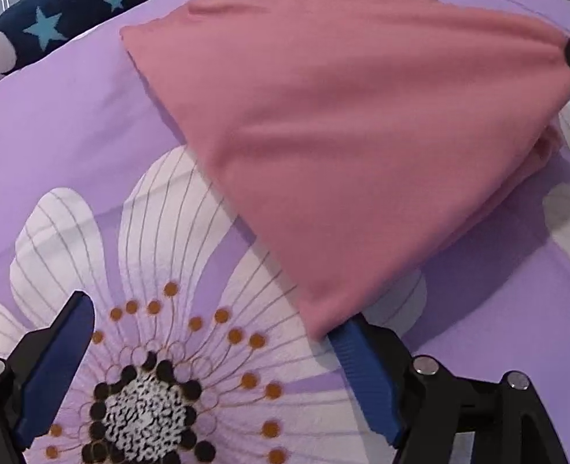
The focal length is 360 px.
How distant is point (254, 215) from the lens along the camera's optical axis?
5.37 inches

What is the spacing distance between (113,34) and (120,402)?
0.32m

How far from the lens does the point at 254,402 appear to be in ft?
0.37

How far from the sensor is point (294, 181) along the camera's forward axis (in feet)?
0.44

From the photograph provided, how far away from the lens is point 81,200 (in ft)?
0.55

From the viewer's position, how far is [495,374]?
108mm

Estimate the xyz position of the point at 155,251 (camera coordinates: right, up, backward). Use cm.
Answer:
(-5.6, -0.9, -14.8)

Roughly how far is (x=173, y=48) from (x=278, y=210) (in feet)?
0.51

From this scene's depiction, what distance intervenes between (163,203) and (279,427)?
0.11m

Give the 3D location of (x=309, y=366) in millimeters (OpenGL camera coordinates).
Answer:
(10, -47, -119)

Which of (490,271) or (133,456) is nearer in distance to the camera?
(133,456)

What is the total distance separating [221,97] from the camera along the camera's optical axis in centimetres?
16.2

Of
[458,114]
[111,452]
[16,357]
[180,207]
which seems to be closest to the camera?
[16,357]

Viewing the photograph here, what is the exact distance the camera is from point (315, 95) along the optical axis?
0.484 ft

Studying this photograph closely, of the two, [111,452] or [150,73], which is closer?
[111,452]

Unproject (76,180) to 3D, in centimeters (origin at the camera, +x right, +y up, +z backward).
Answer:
(-11.8, 2.8, -17.7)

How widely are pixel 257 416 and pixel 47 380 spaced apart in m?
0.07

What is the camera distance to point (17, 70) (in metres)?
0.30

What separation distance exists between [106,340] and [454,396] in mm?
123

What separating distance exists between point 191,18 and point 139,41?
0.162 feet

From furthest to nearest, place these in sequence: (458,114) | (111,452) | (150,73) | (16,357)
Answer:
(150,73)
(458,114)
(111,452)
(16,357)

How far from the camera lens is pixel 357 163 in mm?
129

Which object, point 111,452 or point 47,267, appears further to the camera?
point 47,267
